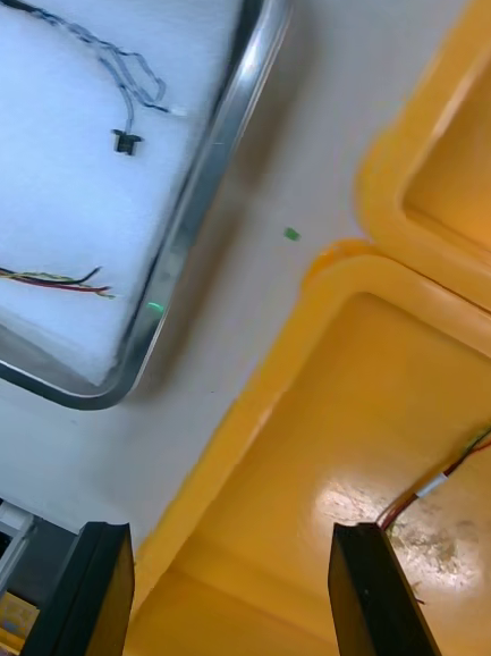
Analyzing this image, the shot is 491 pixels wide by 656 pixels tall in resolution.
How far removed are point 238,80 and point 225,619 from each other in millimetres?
349

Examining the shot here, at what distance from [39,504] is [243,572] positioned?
0.163 meters

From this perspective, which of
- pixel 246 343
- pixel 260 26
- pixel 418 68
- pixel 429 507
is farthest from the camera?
pixel 429 507

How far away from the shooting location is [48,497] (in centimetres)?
33.5

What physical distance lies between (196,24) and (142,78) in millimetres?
35

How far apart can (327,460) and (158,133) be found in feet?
0.708

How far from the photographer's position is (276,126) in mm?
219

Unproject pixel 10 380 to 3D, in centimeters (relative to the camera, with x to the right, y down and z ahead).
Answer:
(-13.6, 3.1, 25.5)

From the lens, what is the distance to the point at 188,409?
0.946ft

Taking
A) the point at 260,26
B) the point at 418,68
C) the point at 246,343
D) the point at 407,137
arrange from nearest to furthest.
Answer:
the point at 407,137 < the point at 260,26 < the point at 418,68 < the point at 246,343

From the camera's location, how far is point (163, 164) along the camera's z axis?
0.735ft

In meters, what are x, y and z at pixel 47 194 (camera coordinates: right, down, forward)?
(-0.108, -0.072, 0.238)

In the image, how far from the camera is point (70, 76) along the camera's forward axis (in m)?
0.214

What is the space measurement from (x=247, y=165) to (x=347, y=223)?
60 millimetres

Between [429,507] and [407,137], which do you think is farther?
[429,507]

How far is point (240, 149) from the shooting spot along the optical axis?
0.225m

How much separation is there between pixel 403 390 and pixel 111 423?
0.616 feet

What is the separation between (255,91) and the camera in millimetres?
184

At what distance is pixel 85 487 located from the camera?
32.6cm

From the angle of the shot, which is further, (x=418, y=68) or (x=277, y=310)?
(x=277, y=310)

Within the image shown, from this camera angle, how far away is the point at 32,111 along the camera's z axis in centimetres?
22.2

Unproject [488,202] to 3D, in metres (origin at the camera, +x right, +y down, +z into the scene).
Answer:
(0.119, -0.062, 0.220)
